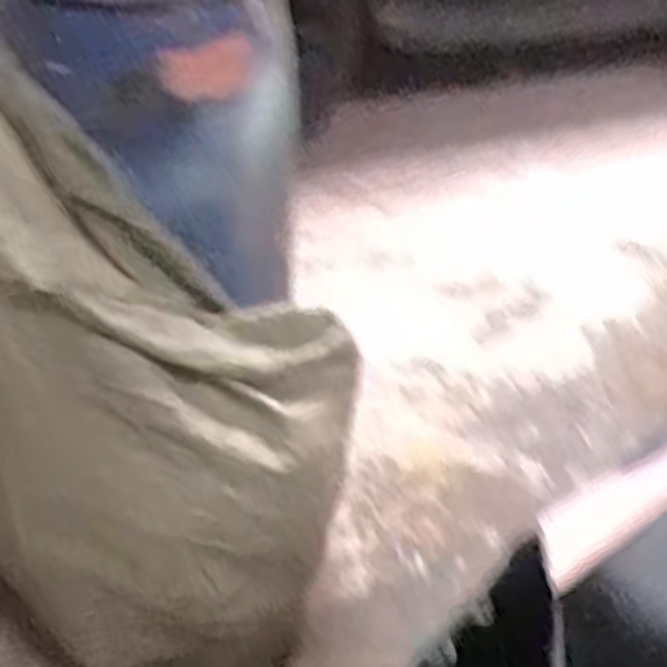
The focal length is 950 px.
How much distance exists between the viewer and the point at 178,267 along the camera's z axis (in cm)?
150.7

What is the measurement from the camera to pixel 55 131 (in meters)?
1.53

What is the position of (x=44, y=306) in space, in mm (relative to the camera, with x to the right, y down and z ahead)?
(-386, -34, 1309)

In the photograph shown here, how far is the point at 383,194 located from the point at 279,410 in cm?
131.9

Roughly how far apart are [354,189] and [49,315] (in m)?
1.43

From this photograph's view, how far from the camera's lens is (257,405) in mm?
1409

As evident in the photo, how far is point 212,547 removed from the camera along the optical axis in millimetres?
1405

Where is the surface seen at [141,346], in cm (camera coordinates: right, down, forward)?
(-26.5, 2.0, 133.8)

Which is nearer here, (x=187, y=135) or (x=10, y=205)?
(x=10, y=205)

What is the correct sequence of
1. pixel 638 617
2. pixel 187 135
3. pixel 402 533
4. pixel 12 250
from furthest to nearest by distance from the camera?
pixel 402 533 → pixel 187 135 → pixel 12 250 → pixel 638 617

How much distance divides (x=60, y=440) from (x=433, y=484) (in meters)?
0.77

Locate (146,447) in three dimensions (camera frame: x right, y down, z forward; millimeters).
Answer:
(-267, 165, 1373)

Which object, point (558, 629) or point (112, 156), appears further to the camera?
point (112, 156)

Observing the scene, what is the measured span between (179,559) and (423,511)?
61.5cm

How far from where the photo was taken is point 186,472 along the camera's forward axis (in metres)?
1.36

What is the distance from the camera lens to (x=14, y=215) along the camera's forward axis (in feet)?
4.28

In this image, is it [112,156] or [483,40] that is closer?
[112,156]

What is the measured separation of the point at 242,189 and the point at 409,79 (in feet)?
4.02

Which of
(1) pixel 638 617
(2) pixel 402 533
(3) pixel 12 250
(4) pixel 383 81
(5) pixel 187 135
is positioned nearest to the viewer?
(1) pixel 638 617

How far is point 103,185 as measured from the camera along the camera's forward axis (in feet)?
5.32

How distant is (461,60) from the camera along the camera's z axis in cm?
278.1

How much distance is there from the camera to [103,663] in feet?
4.86

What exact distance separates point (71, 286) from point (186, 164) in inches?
14.93
